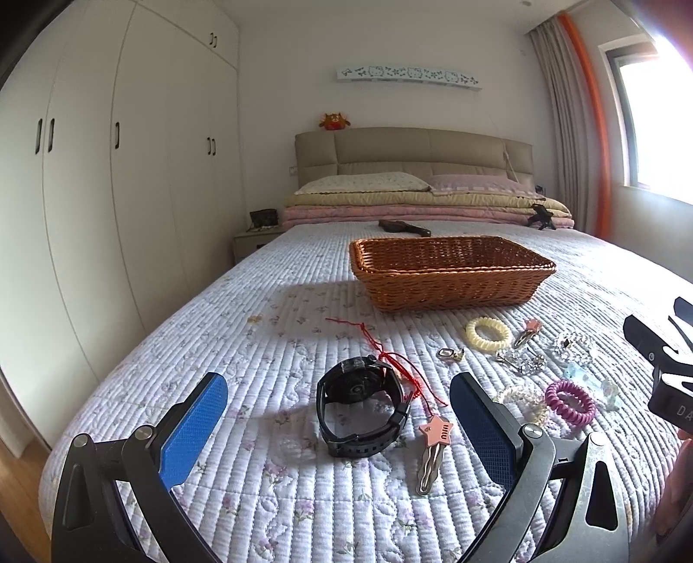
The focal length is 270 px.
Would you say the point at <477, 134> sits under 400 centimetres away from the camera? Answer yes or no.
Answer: Yes.
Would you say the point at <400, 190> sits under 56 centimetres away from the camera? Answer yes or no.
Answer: No.
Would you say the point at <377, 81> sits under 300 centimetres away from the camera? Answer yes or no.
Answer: Yes.
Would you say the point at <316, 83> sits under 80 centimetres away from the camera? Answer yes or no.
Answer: No.
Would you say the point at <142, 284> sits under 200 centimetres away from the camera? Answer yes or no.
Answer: Yes.
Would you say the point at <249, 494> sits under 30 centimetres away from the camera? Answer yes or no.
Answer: Yes.
